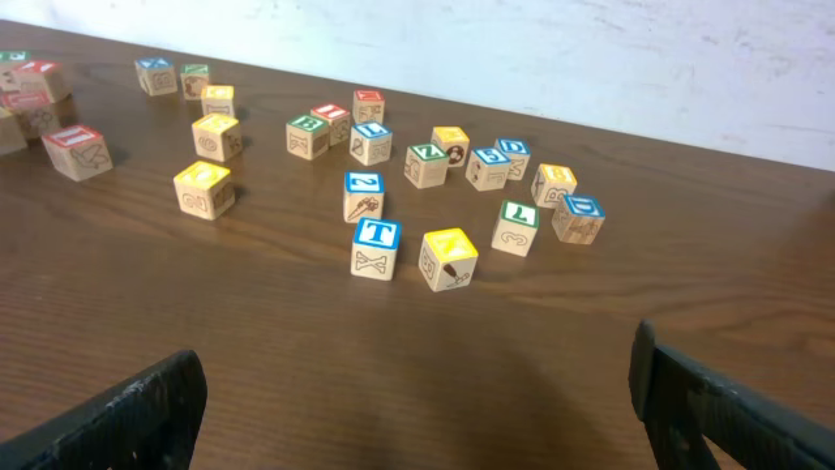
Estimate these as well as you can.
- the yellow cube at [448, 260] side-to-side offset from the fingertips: Right by 2.2cm.
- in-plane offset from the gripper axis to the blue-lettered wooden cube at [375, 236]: Left by 2.7cm; down by 5.0cm.
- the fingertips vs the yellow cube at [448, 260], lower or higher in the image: Lower.
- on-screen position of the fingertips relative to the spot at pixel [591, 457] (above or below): Above.
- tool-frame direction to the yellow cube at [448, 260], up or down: Down.
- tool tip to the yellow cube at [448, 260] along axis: 17.5cm.
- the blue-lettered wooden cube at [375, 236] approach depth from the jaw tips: 18.6cm.
